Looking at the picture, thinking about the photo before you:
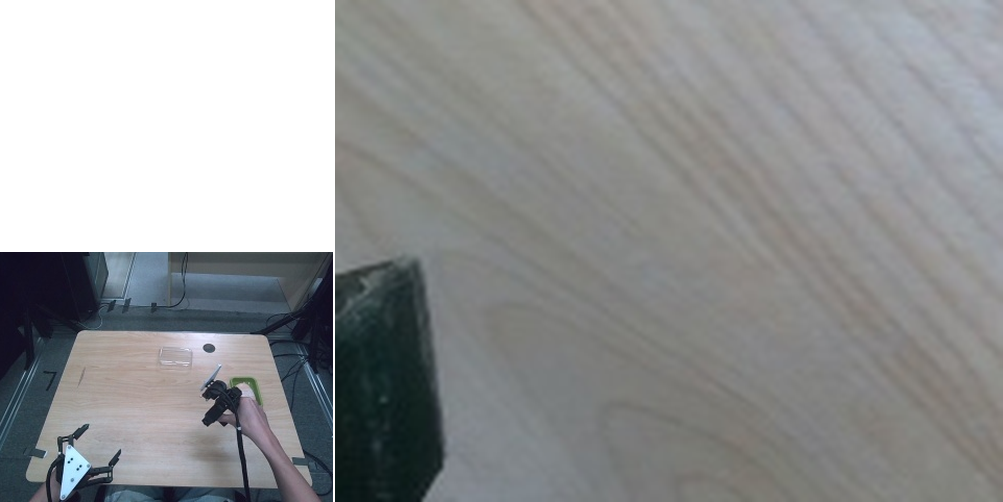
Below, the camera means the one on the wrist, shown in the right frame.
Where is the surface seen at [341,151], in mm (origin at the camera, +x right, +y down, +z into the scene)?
(-62, -19, 185)

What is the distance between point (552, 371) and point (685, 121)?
5.7cm

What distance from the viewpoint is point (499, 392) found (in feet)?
0.622

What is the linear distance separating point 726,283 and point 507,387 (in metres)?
0.050

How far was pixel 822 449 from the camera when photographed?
185 mm

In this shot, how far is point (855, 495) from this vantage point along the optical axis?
0.186 m

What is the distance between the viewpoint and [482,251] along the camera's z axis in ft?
0.609

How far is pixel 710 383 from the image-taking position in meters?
0.186

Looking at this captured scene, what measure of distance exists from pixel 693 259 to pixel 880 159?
42 mm

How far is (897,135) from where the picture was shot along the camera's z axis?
175mm

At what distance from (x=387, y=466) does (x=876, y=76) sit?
12.3 cm

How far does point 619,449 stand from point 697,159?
0.062m

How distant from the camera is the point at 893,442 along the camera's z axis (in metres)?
0.184

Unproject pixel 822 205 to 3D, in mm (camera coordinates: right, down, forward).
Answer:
(31, -9, 178)

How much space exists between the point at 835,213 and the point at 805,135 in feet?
0.055

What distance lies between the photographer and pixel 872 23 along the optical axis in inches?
6.77

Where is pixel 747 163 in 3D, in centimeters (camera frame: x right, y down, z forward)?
(1.6, -1.7, 17.8)

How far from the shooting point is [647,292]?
184 millimetres
